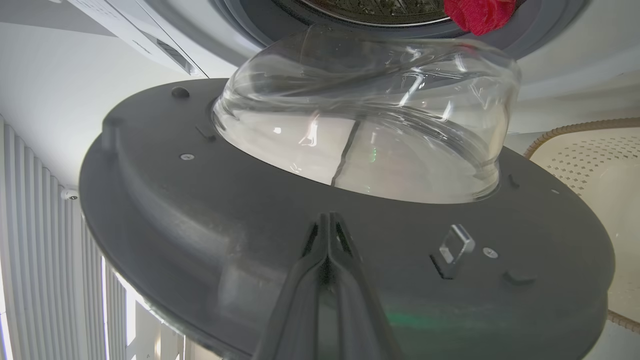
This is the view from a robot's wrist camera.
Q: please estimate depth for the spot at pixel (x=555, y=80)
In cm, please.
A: roughly 29.1cm
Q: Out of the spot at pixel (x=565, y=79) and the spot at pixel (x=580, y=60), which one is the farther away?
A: the spot at pixel (x=565, y=79)
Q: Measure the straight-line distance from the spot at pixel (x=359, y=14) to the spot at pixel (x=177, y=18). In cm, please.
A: roughly 24.0cm
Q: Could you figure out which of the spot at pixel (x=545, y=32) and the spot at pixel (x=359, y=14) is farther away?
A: the spot at pixel (x=359, y=14)
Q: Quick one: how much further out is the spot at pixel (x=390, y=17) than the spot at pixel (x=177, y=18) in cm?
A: roughly 8.6cm
